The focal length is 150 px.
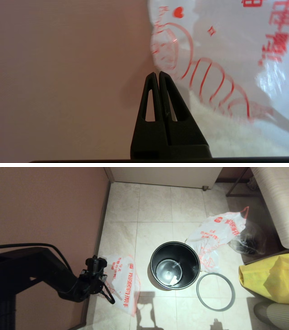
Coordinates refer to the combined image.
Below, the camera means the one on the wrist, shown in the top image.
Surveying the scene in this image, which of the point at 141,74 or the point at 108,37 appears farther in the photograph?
the point at 141,74

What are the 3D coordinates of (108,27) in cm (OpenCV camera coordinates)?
(-6.2, -9.8, 26.5)

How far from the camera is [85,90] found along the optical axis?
24.6 centimetres

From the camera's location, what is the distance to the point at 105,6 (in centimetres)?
25.8

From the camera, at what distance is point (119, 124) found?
306 mm

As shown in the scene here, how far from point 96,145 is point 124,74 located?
14.4cm

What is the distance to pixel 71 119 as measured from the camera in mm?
238

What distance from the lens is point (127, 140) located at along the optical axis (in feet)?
1.080

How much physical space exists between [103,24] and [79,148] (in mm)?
214

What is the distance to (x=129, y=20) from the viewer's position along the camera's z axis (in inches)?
11.92

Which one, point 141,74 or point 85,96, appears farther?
point 141,74

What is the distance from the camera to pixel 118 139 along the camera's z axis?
307 mm

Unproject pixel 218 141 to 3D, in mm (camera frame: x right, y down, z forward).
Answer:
(212, 163, 405)

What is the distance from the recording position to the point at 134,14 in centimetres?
31.1

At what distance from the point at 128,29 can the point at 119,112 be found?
17.1 cm

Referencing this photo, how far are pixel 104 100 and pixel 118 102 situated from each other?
0.034 metres

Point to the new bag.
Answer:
(225, 45)
